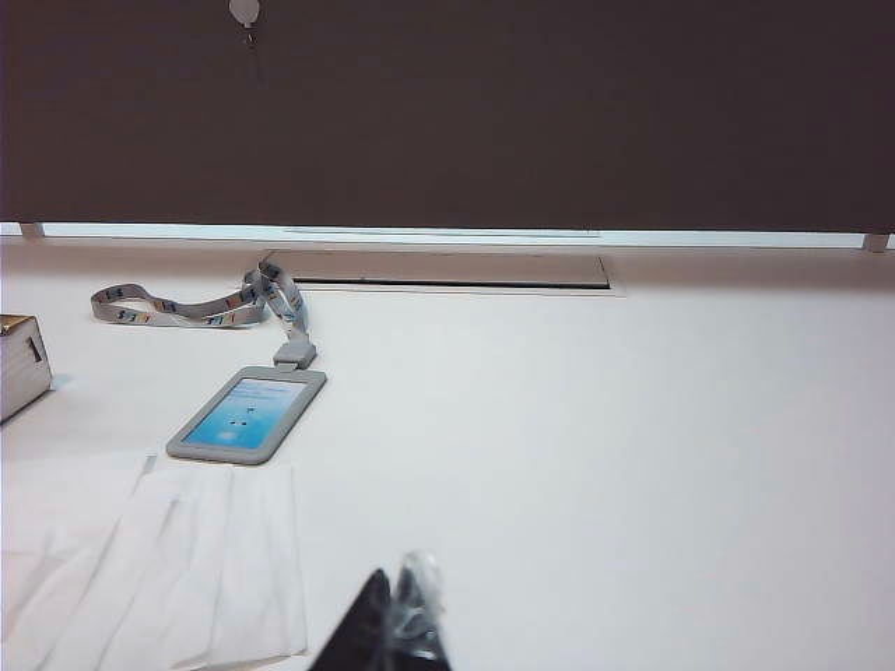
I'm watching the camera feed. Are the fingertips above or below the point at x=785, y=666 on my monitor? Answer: In the picture, the fingertips are above the point at x=785, y=666.
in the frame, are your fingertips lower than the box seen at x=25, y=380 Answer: Yes.
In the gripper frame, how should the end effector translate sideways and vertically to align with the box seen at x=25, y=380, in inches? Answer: It's 11.5 in left and 6.9 in down.
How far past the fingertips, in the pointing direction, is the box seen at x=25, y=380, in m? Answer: 0.289 m forward.
